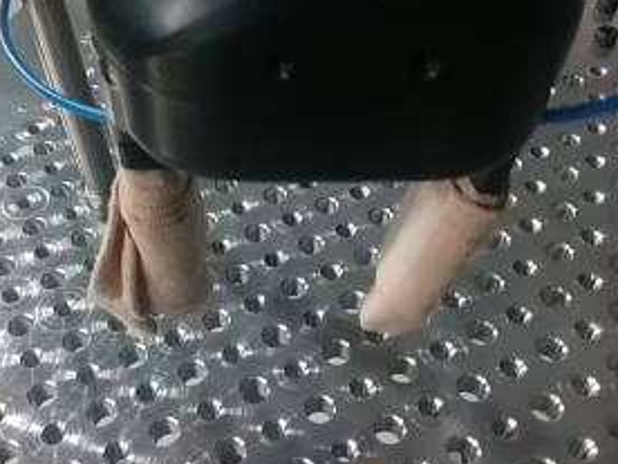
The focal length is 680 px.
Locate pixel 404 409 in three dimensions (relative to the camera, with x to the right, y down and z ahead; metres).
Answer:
(0.027, 0.050, 0.195)

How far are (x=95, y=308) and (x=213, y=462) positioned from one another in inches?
2.70

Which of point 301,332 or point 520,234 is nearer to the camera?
point 301,332

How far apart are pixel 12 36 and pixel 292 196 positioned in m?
0.18

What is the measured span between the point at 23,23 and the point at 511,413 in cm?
29.3

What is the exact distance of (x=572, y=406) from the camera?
7.73 inches

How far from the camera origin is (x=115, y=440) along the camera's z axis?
0.618 feet

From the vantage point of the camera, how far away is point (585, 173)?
0.855 feet

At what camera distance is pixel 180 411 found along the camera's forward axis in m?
0.20

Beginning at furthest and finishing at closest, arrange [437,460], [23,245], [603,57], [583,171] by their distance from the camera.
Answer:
1. [603,57]
2. [583,171]
3. [23,245]
4. [437,460]

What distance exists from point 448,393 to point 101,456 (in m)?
0.10

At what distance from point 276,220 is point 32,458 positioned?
11.2 centimetres

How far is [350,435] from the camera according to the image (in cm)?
19.0

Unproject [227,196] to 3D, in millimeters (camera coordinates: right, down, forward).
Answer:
(-31, -14, 255)

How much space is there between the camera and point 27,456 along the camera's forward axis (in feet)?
0.61

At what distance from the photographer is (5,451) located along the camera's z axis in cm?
18.6

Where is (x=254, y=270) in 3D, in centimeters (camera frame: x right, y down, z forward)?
(-1.9, 1.3, 23.0)

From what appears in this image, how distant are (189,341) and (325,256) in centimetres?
5.6

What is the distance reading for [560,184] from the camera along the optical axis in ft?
0.84

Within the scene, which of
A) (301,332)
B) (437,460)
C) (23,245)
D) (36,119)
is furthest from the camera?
(36,119)

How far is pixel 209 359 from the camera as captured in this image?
0.677 ft

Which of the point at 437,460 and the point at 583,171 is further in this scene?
the point at 583,171

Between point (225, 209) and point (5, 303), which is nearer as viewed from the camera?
point (5, 303)
